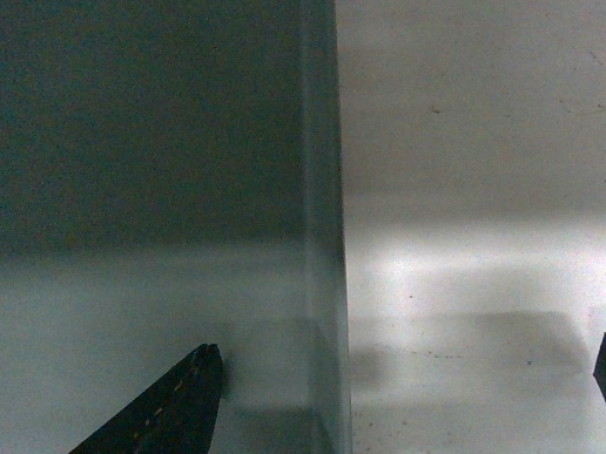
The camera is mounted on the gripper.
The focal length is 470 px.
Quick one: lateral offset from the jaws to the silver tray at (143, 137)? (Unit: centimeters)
6.4 cm to the left.
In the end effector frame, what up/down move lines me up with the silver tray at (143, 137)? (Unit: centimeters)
3.7 cm up.
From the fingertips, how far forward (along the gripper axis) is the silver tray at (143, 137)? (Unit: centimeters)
3.6 cm.
